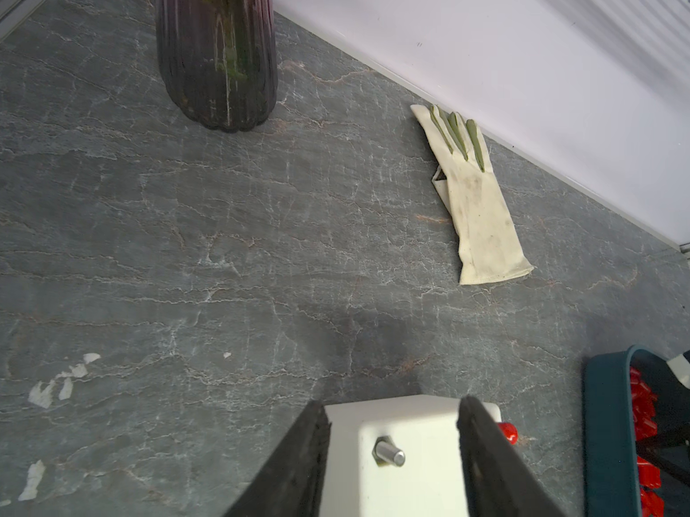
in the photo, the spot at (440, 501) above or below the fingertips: Below.
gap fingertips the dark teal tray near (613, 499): 15.5 in.
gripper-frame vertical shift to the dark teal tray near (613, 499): Down 11.4 in.
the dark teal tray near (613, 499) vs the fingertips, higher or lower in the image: Lower.
